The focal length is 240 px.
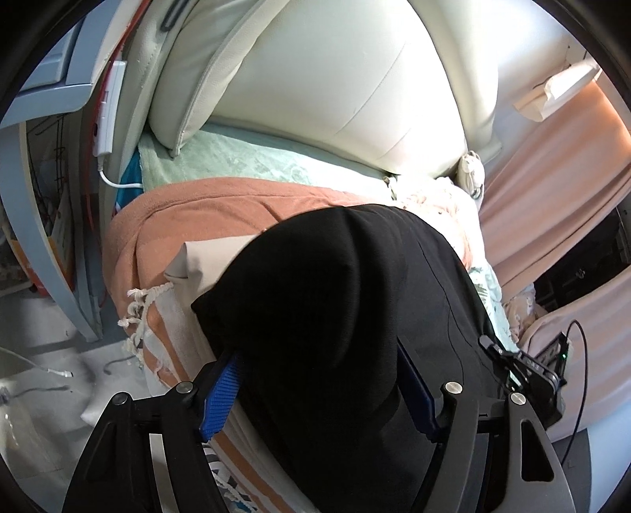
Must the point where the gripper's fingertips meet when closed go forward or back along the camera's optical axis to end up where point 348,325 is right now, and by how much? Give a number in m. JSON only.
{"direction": "back", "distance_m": 0.041}

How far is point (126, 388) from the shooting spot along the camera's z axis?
1.230 feet

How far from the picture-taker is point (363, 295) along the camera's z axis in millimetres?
93

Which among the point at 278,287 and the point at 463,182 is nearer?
the point at 278,287

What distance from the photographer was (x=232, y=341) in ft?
0.357

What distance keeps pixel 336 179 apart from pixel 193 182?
34.8 cm

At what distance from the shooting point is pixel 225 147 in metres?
0.300

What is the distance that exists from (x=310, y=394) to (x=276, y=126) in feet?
1.287

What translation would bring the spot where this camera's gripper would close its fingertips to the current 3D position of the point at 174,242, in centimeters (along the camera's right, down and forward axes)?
(-13.3, -6.4, 6.9)

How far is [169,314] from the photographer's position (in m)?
0.166

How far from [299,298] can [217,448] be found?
0.567 ft

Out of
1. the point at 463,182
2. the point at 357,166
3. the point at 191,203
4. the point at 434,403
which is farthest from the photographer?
the point at 463,182

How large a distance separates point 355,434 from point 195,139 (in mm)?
361

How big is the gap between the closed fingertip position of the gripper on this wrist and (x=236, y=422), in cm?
10.0

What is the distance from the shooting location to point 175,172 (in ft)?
0.759

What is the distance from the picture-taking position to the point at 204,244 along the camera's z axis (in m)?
0.161

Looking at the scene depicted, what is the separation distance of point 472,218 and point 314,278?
3.789ft

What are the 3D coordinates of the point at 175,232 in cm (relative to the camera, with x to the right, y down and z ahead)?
(-13.5, -4.0, 20.4)

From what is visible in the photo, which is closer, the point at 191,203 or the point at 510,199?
the point at 191,203

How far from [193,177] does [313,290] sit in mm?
247

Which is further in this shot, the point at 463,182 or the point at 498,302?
the point at 498,302

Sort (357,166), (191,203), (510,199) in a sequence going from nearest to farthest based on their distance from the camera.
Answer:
(191,203) → (357,166) → (510,199)

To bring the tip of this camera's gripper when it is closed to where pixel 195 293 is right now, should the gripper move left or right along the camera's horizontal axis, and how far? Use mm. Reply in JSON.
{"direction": "left", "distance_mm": 85}

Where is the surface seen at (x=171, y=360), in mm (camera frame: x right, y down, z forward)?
(-120, 72, 165)

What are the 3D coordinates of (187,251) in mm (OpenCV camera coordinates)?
(-89, -15, 151)

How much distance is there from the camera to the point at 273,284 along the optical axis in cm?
9.7

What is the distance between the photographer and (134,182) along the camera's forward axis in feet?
0.669
